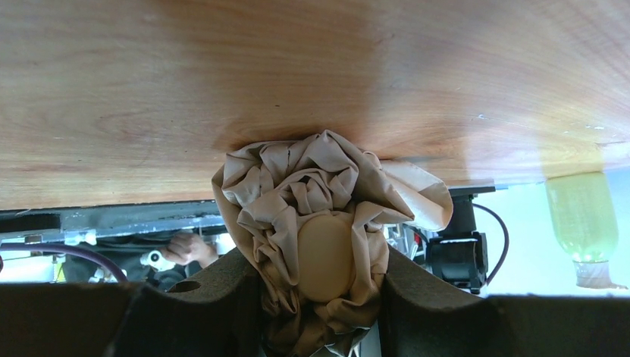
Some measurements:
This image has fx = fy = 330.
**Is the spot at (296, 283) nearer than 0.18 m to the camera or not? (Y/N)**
Y

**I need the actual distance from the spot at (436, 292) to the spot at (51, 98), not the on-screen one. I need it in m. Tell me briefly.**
They're about 0.078 m apart.

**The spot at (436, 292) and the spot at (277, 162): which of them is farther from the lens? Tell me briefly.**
The spot at (277, 162) is further away.

